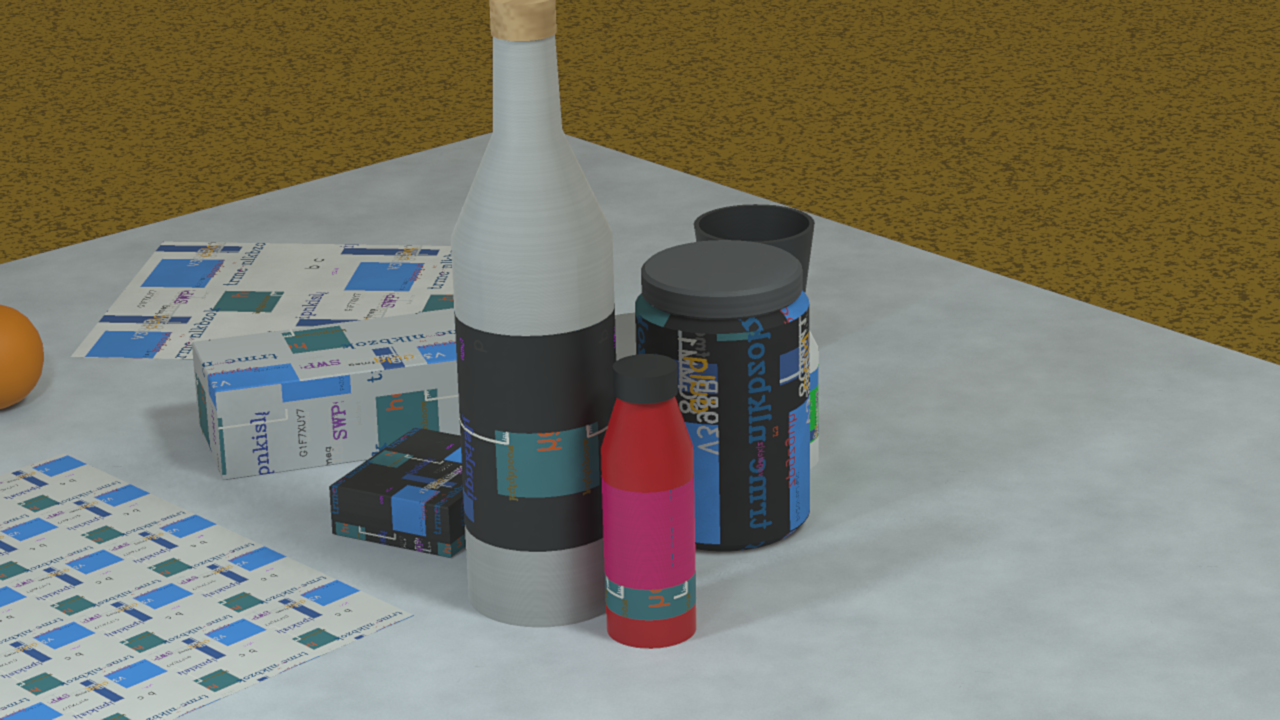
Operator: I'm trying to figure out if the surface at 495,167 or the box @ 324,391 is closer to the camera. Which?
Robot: The surface at 495,167
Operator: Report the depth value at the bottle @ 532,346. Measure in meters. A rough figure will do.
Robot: Approx. 1.4 metres
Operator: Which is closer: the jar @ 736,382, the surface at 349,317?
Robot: The jar @ 736,382
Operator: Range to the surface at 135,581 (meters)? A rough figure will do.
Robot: Approx. 1.5 metres
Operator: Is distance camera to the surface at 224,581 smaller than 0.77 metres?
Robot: No
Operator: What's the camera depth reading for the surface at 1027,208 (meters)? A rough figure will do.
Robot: Approx. 4.8 metres
